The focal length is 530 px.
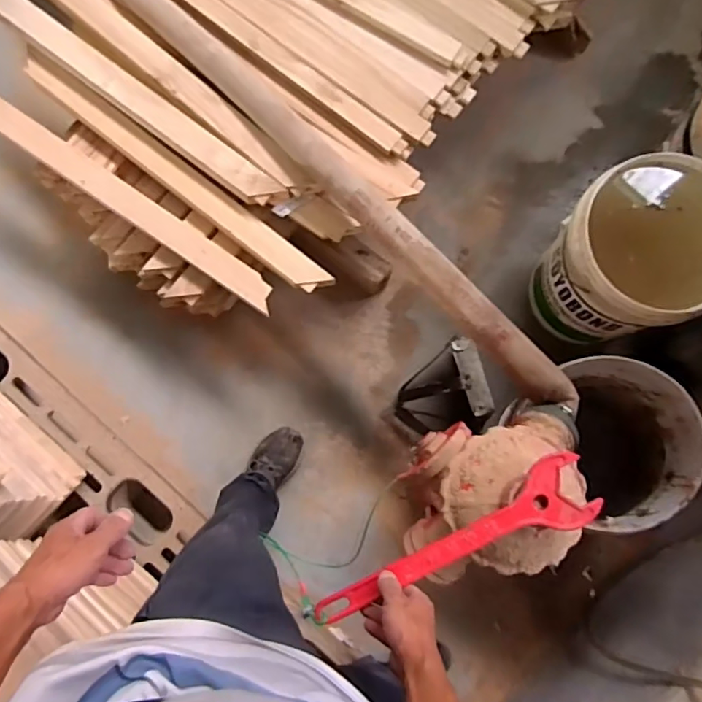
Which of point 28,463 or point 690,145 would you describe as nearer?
point 28,463

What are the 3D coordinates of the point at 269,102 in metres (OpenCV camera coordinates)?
(-0.156, -0.458, 1.057)

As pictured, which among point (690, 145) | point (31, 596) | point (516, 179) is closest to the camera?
point (31, 596)

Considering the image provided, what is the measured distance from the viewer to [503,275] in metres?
1.32

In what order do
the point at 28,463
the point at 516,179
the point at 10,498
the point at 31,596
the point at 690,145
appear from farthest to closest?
the point at 516,179 > the point at 690,145 > the point at 28,463 > the point at 10,498 > the point at 31,596

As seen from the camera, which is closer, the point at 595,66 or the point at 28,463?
the point at 28,463

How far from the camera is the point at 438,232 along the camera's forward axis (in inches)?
49.38

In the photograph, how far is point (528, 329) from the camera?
1.36m

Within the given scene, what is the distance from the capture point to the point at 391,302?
1.31m

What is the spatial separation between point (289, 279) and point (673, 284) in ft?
2.33

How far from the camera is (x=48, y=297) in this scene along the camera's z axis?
137.4cm

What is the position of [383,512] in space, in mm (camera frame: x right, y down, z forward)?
(73, 376, 1201)

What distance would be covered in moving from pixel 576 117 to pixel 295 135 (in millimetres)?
730

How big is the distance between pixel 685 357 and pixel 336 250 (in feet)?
2.56

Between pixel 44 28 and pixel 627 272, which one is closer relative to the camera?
pixel 627 272

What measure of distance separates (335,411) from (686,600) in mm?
770

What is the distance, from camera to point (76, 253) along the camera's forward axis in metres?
1.36

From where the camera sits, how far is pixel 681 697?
78.8 centimetres

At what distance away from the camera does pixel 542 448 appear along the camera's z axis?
2.469 feet

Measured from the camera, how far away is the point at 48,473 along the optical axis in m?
1.00

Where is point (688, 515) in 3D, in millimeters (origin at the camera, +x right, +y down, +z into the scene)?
(659, 327, 1045)

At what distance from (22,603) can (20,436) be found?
75.8 centimetres

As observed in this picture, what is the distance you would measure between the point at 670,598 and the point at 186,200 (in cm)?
121.0
